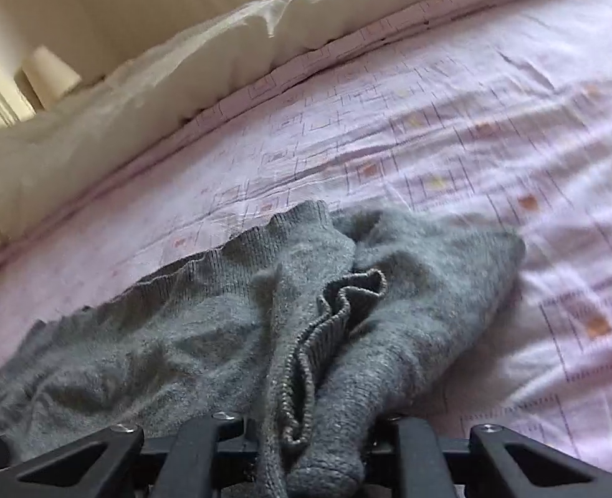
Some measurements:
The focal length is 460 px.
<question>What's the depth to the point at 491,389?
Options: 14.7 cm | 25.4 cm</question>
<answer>14.7 cm</answer>
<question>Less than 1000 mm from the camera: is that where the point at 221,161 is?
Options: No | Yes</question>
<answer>Yes</answer>
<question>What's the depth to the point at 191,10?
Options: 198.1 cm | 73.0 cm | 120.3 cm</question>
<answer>198.1 cm</answer>
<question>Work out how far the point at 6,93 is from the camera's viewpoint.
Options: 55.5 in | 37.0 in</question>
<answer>55.5 in</answer>
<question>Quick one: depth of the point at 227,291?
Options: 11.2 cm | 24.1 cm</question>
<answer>24.1 cm</answer>
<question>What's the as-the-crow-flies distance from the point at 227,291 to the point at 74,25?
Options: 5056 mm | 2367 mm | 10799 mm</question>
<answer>2367 mm</answer>
